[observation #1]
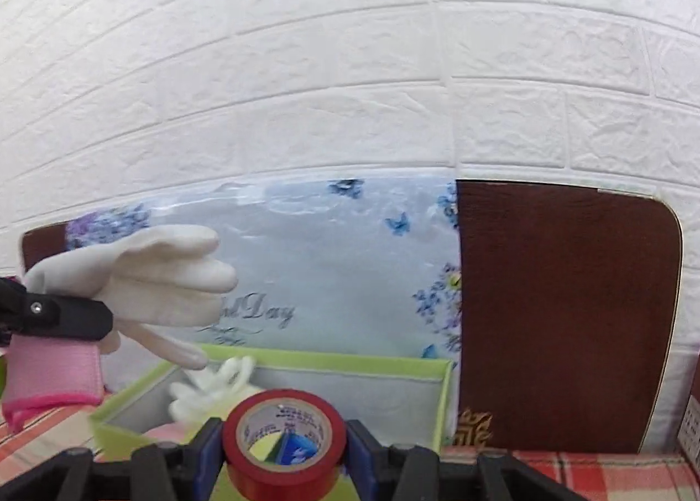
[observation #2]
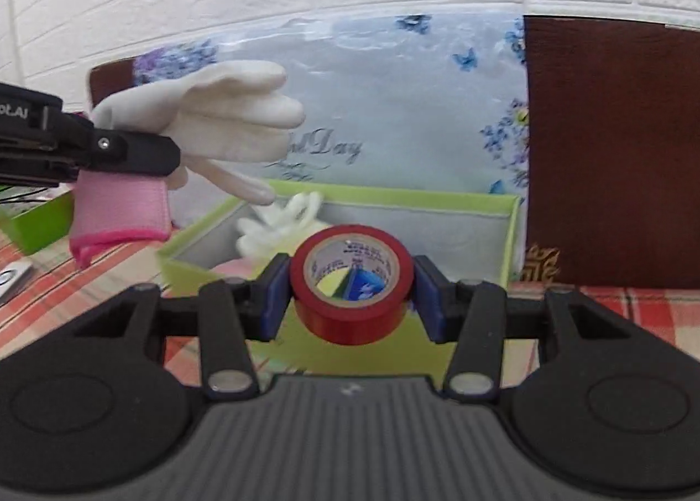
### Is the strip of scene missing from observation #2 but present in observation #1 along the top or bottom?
Top

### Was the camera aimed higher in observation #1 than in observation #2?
Yes

